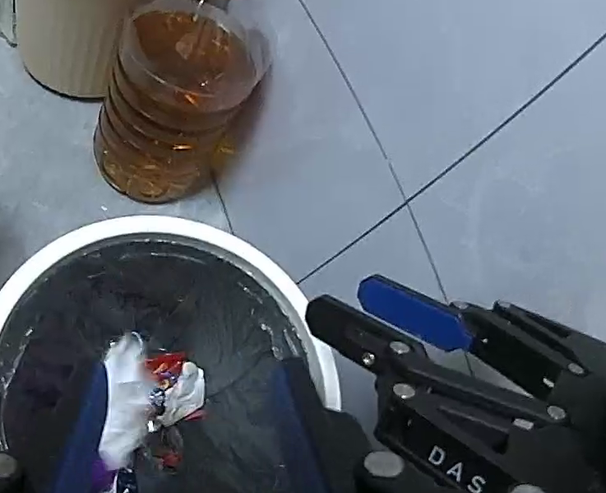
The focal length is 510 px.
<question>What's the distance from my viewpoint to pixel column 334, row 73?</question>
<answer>The depth is 43.6 cm.</answer>
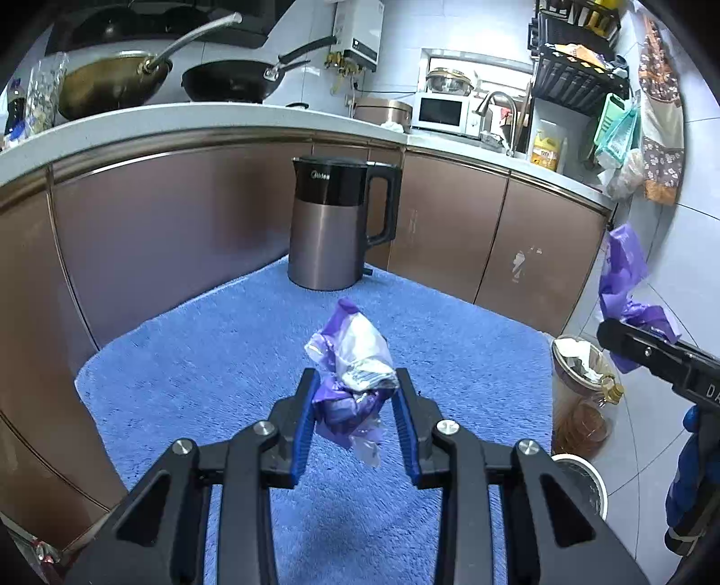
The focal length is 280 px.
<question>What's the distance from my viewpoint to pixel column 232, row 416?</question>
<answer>The depth is 25.7 cm.</answer>
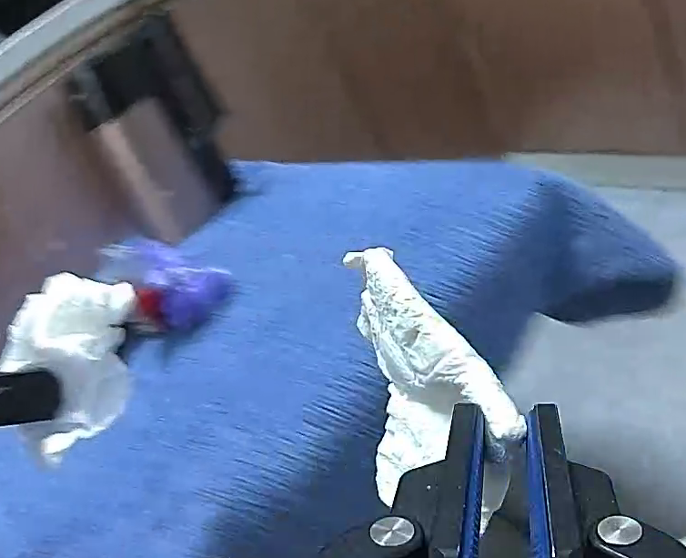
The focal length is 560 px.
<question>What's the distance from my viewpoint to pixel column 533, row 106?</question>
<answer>The depth is 106.3 cm.</answer>
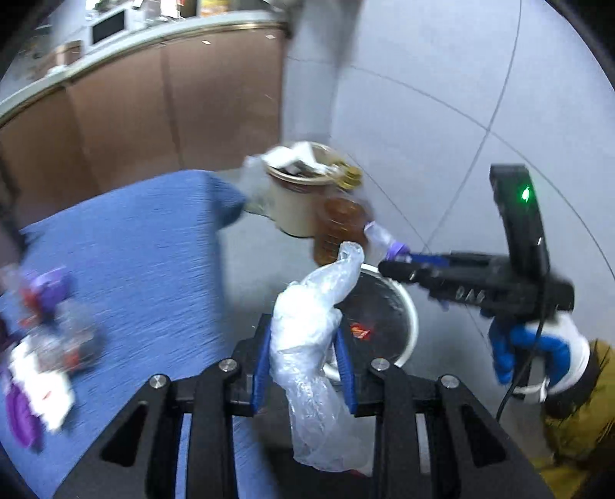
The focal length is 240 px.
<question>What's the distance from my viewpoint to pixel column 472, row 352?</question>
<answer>The depth is 37.9 cm.</answer>
